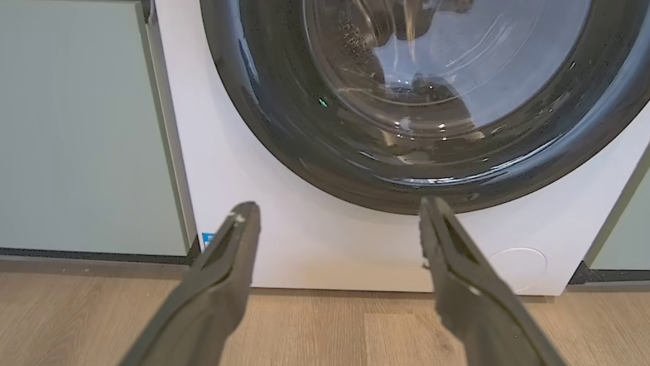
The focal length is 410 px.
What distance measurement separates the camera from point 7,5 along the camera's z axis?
42.7 cm

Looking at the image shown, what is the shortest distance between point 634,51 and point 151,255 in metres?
0.705

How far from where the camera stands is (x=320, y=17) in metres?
0.425

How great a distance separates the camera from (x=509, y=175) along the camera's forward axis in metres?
0.485

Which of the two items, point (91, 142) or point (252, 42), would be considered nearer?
point (252, 42)

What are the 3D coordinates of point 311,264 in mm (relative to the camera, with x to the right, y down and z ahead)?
(-20, 127, 643)

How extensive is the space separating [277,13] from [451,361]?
1.790 ft

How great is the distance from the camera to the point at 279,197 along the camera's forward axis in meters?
0.560

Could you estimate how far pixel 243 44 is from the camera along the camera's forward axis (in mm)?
412

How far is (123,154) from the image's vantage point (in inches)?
21.31

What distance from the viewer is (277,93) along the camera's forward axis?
17.71 inches

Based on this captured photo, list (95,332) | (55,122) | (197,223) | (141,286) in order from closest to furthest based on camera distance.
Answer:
(55,122), (197,223), (95,332), (141,286)

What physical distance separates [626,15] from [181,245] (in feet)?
2.129

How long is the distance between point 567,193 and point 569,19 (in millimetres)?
248

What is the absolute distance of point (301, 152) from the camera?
1.592ft

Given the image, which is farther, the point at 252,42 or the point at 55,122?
the point at 55,122

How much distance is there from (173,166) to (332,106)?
0.232 meters

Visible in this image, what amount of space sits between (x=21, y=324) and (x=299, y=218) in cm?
47.4

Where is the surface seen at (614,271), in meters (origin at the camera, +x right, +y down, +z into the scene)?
(0.499, 0.153, 0.668)

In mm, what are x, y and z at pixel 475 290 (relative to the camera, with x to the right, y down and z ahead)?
(28, 20, 76)

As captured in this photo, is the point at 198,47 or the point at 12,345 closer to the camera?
the point at 198,47

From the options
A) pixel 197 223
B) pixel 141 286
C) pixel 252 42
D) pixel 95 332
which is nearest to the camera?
pixel 252 42

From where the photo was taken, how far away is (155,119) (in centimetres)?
50.7
